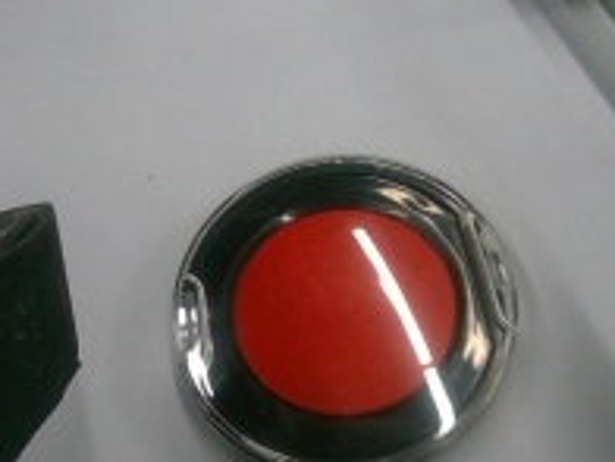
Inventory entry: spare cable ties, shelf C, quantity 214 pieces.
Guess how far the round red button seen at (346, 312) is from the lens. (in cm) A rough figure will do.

About 12 cm.

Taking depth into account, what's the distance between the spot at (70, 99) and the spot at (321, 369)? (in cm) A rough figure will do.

About 9 cm.

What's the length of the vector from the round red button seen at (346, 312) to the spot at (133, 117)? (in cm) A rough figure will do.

About 7 cm.

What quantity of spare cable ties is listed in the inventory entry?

214 pieces

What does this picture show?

A shiny round object with a red center and a dark, glossy rim lies on a pale surface, with a dark object at the left edge.

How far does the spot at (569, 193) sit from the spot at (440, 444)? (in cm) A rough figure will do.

About 6 cm.

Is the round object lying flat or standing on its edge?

Lying flat

